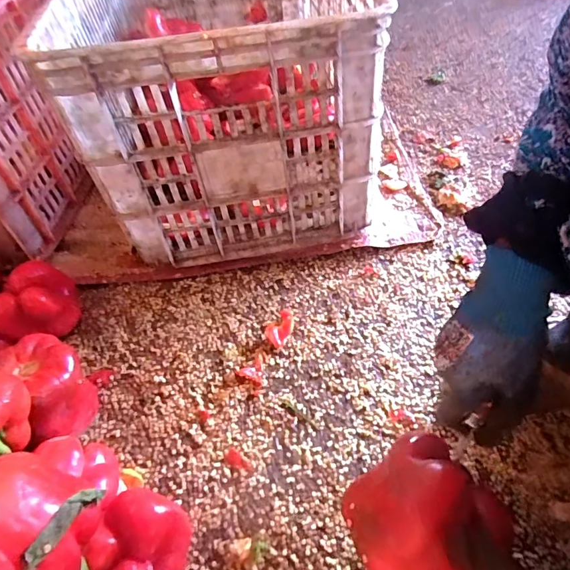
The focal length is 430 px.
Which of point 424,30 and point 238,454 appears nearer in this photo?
point 238,454

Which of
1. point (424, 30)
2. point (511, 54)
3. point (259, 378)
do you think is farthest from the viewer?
point (424, 30)

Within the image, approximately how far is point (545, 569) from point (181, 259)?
50.5cm

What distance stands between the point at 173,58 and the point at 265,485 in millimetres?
412

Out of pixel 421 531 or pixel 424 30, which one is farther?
pixel 424 30

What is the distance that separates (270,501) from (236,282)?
27.3 centimetres

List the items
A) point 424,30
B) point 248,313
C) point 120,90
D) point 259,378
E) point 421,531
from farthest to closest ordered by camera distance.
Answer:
point 424,30 > point 248,313 > point 259,378 > point 120,90 > point 421,531

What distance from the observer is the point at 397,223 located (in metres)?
0.625

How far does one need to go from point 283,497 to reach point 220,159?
357mm

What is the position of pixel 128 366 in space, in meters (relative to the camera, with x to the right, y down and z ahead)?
(-0.183, 0.095, 0.531)

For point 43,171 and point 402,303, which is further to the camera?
point 43,171

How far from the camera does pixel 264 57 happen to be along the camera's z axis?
39.3cm

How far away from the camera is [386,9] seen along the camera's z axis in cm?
37.7

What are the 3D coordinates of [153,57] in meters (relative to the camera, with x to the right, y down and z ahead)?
(-0.118, -0.205, 0.387)

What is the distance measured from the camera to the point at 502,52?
0.966 m

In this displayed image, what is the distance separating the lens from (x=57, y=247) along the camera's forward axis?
0.666 meters

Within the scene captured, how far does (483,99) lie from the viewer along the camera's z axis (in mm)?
848

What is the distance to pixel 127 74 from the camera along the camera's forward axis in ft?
1.294

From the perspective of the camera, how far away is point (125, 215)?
521 mm

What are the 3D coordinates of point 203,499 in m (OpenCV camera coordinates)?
(-0.077, 0.205, 0.434)

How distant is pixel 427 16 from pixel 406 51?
0.797ft

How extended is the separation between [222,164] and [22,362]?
11.36 inches

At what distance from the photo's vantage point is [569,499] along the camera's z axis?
1.298 feet
